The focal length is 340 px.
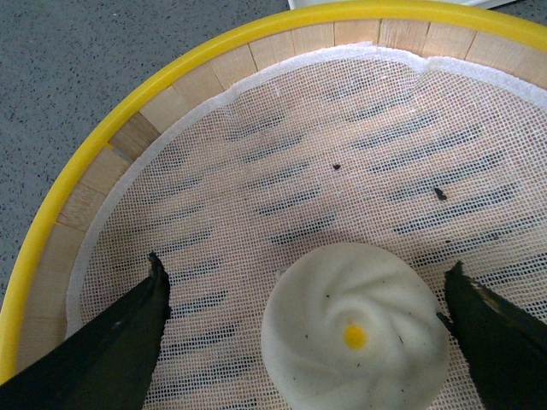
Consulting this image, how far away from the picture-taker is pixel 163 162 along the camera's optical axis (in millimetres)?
151

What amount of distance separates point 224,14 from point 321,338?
8.55 inches

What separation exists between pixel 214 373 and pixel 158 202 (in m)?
0.07

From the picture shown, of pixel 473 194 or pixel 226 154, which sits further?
pixel 226 154

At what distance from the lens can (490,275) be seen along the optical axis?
0.12 metres

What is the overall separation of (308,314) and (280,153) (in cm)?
7.7

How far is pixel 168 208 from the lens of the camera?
0.15 meters

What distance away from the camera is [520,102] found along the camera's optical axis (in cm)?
12.1

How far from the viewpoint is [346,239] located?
13.2 centimetres

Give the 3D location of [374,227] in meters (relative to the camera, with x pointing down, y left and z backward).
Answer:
(0.007, -0.039, -0.131)

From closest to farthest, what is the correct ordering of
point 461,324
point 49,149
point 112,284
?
point 461,324 < point 112,284 < point 49,149

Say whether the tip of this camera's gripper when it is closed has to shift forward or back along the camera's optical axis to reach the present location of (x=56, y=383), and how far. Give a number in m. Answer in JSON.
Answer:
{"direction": "back", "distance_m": 0.043}

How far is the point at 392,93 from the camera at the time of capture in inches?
5.60

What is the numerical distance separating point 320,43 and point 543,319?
0.13 meters

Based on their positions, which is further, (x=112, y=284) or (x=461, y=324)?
(x=112, y=284)

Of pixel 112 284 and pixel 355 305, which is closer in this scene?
pixel 355 305

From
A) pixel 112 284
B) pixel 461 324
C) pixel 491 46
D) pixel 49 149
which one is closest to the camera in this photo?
pixel 461 324

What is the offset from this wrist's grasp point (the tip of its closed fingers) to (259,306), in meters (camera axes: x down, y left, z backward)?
(0.015, 0.014, -0.028)

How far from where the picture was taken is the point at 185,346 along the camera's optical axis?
12.9 centimetres

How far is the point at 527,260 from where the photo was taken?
0.12 meters

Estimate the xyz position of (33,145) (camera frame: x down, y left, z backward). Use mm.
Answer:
(-43, 159, -225)

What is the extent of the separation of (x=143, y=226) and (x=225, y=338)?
0.06 metres

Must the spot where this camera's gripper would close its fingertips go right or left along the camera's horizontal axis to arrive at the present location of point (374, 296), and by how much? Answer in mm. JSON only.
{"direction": "right", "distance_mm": 18}

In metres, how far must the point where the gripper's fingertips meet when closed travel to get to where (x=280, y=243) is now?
0.04

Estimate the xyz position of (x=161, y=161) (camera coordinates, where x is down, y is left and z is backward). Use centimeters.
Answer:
(-2.1, 4.9, -15.0)

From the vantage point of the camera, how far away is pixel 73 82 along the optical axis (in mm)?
237
